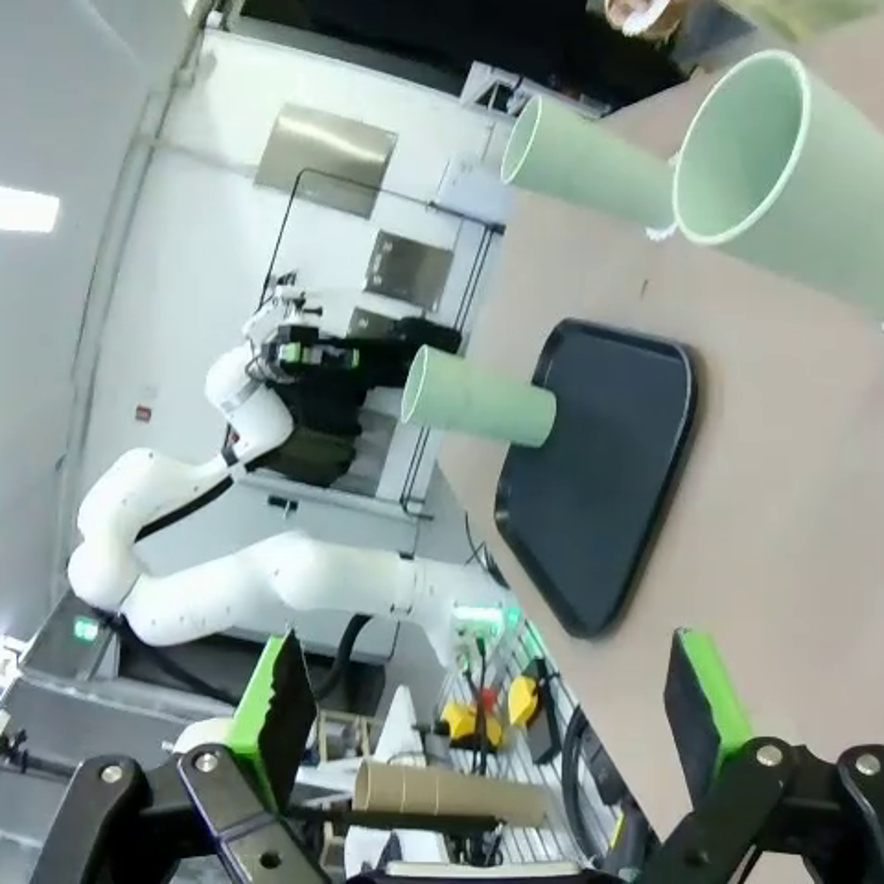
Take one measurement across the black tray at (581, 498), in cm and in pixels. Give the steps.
Real size ≈ 26.0 cm
Edge pixels: (549, 602), (636, 336)
Size in the image = √((636 − 549)² + (602 − 336)²) = 280 px
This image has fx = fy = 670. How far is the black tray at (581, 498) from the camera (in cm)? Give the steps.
Depth = focal length × real size ÷ size in the image = 670 × 26.0 ÷ 280 = 62.2 cm
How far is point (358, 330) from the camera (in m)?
4.274
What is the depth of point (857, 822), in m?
0.079
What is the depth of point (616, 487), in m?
0.572
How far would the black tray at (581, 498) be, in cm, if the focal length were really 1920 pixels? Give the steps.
Depth = focal length × real size ÷ size in the image = 1920 × 26.0 ÷ 280 = 178.3 cm
